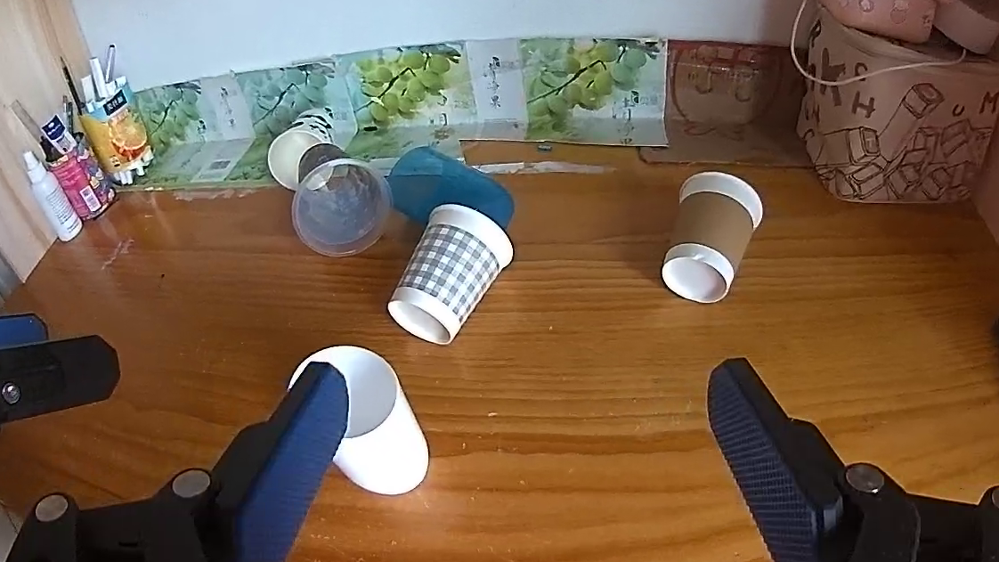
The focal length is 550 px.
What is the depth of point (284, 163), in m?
0.535
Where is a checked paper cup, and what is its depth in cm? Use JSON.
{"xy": [459, 256], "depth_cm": 38.4}
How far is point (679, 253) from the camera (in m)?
0.385
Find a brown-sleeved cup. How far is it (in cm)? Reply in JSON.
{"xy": [722, 211], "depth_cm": 39.4}
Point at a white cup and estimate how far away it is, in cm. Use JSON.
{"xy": [380, 452], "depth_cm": 26.5}
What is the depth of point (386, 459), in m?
0.271
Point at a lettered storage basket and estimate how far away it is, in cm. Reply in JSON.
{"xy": [910, 134], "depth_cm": 42.1}
